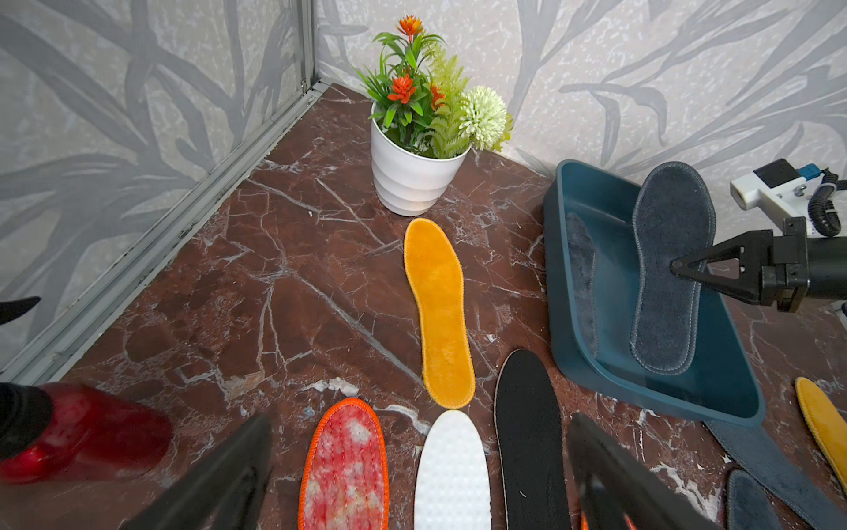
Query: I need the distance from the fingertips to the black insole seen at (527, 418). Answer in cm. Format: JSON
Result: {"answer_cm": 27.9}
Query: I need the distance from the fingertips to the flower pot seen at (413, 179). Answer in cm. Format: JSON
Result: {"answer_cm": 30.2}
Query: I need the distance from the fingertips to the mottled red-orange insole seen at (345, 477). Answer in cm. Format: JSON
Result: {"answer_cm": 21.4}
